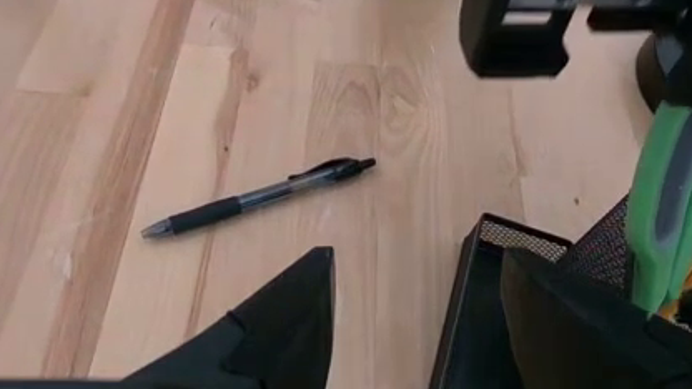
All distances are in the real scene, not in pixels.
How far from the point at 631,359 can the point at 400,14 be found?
0.386m

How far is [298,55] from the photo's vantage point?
0.381 m

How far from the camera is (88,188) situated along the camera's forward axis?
0.313 meters

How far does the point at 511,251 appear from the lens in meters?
0.103

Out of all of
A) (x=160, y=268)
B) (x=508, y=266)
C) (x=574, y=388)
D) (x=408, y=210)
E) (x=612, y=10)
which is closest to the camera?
(x=574, y=388)

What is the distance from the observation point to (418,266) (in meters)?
0.311

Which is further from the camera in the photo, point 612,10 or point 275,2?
point 275,2

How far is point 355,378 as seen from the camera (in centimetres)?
27.8

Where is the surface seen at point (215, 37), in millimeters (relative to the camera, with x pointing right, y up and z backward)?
(-92, 112, -380)

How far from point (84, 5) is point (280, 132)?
0.175 metres

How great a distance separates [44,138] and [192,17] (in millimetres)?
133

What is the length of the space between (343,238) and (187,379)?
10.14 inches

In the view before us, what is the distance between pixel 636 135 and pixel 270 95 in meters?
0.262

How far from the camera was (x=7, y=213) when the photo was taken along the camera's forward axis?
0.301m

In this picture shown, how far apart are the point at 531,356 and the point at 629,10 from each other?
3.69 inches

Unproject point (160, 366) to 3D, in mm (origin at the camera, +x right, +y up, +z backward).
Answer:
(-21, -20, -63)

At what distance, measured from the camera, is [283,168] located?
334 mm

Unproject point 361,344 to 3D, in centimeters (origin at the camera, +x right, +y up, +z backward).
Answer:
(0.9, -7.9, -28.6)

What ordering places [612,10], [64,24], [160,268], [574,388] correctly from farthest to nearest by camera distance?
[64,24], [160,268], [612,10], [574,388]

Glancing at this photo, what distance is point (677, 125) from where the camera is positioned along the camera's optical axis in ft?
0.476

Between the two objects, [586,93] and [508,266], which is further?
[586,93]

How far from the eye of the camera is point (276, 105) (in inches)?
14.07

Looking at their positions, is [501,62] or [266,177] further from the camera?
[266,177]
